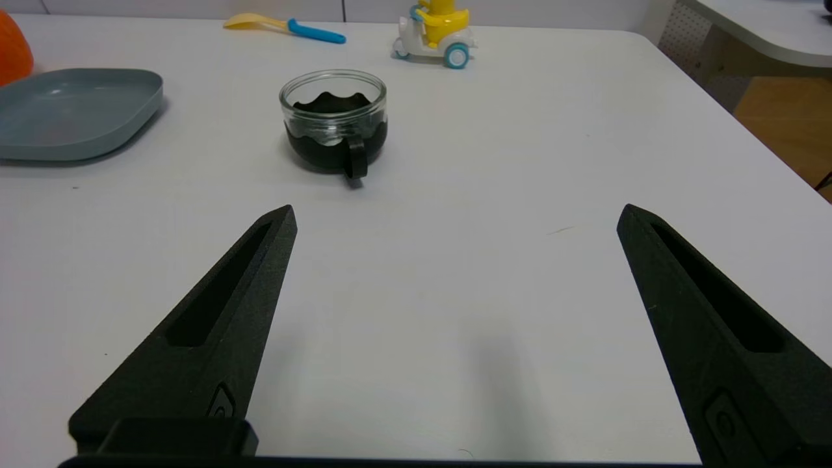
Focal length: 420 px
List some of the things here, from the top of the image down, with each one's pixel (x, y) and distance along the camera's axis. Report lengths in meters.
yellow and blue spoon: [243, 21]; 0.540 m
yellow and white toy vehicle: [433, 28]; 0.442 m
gray plastic tray: [67, 114]; 0.363 m
glass cup: [335, 119]; 0.280 m

